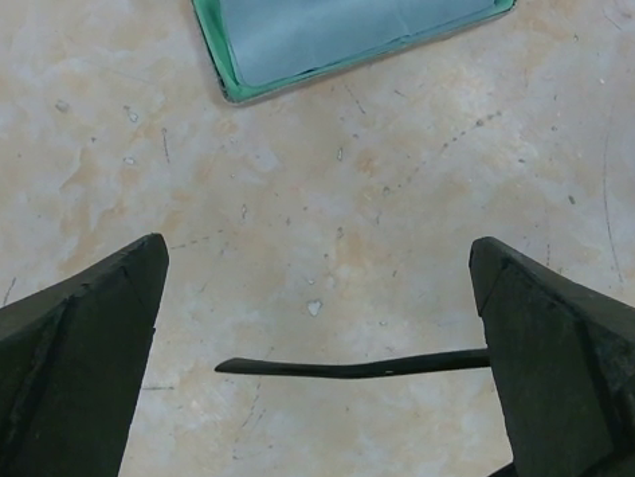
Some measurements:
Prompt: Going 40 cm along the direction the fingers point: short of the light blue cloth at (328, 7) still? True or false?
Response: false

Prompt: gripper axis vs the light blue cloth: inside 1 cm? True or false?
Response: false

